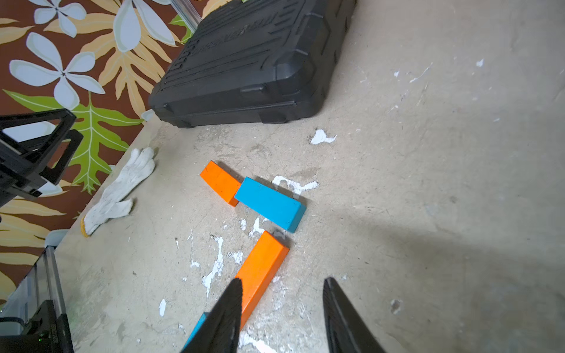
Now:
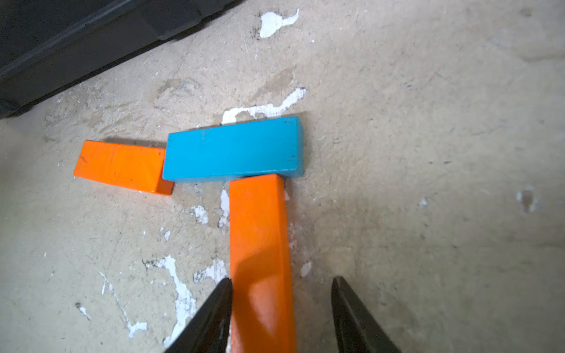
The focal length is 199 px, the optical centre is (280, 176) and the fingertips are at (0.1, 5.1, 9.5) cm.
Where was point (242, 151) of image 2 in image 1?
[271, 204]
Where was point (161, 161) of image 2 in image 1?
[236, 189]
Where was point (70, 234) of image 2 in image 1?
[185, 202]
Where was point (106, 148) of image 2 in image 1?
[217, 169]
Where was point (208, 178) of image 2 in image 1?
[252, 209]
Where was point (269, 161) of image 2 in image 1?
[278, 218]
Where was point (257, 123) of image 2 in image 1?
[282, 195]
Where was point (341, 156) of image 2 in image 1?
[318, 230]
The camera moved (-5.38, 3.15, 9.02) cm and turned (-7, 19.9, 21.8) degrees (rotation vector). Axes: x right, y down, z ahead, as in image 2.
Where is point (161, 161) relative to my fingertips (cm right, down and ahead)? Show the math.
In image 1: (236, 189)
Lens distortion: small
Corrected for the turn = (236, 189) rotated by (7, -19.9, -21.8) degrees = (161, 197)
Parallax in y = 197 − 161 = 36 px
Pixels from centre = 197 − 176 = 21 px
Depth = (focal length × move down − pixels from centre × move ahead) / parallax = (199 × 3.15 − 21 × 9.02) / 36 = (626.85 − 189.42) / 36 = 437.43 / 36 = 12.2 cm
Right of the camera = (x − centre x) × depth / focal length = (161 − 280) × 12.2 / 199 = -7.3 cm
Down from the camera = (y − centre y) × depth / focal length = (161 − 176) × 12.2 / 199 = -0.9 cm
Offset = (right, down, depth) − fingertips = (-7.3, -0.9, 12.2) − (0.1, 5.1, 9.5) = (-7.4, -6.0, 2.7) cm
Would closing now pinch that exact spot? no
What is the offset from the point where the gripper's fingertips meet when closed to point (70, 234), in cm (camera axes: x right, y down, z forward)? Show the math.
In image 1: (185, 202)
Lens distortion: small
Corrected for the turn = (185, 202) rotated by (7, -19.9, -21.8) degrees = (102, 238)
Parallax in x = 102 − 70 = 32 px
Pixels from centre = 102 − 280 = -178 px
Depth = (focal length × move right − pixels from centre × move ahead) / parallax = (199 × (-5.38) − (-178) × 9.02) / 32 = (-1070.62 − (-1605.56)) / 32 = 534.94 / 32 = 16.7 cm
Right of the camera ≈ -17.7 cm
Down from the camera ≈ 4.5 cm
Offset = (right, down, depth) − fingertips = (-17.7, 4.5, 16.7) − (0.1, 5.1, 9.5) = (-17.8, -0.6, 7.2) cm
Would closing now pinch that exact spot? no
